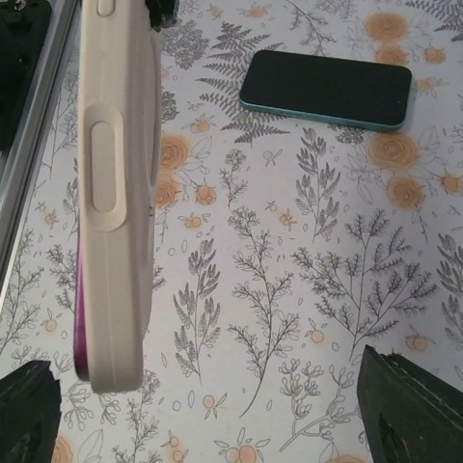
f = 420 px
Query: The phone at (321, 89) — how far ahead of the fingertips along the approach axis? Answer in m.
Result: 0.327
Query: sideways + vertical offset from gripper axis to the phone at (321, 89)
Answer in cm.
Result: 9.2 to the right, 3.1 up
